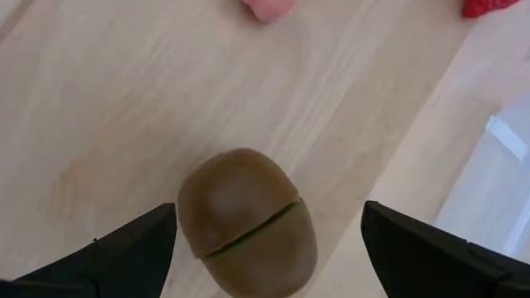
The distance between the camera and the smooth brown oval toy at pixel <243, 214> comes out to 0.11 m.
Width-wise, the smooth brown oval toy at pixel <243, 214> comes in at 0.05 m.
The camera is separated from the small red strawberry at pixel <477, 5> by 0.18 m.
